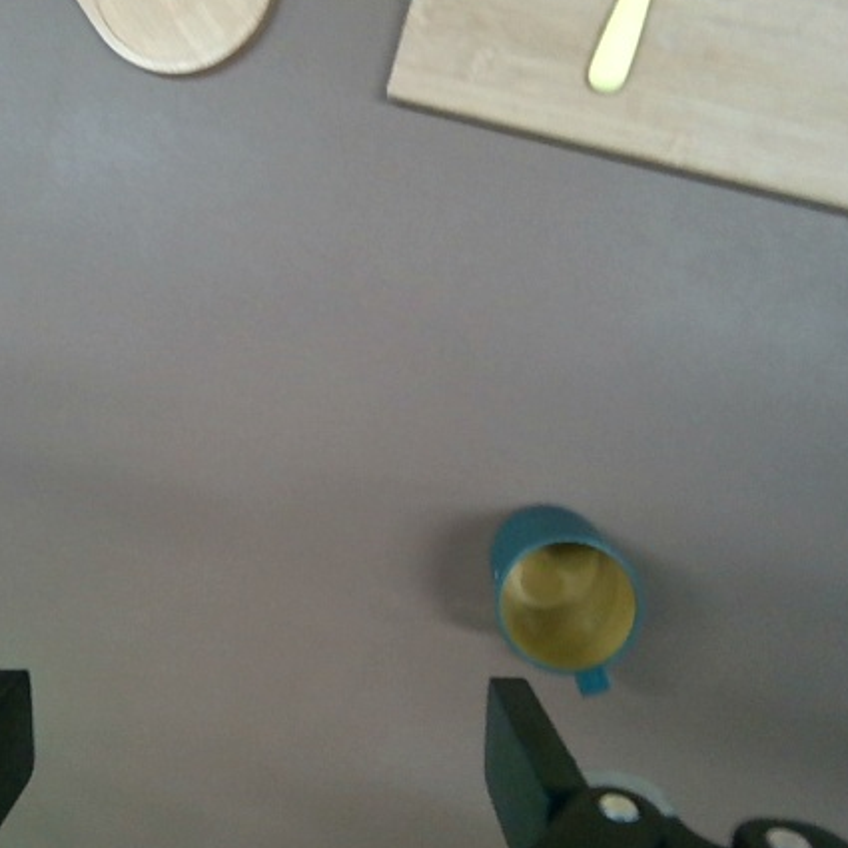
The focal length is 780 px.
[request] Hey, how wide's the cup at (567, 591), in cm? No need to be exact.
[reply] Roughly 10 cm
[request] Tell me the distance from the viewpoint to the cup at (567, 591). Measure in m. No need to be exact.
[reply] Roughly 0.52 m
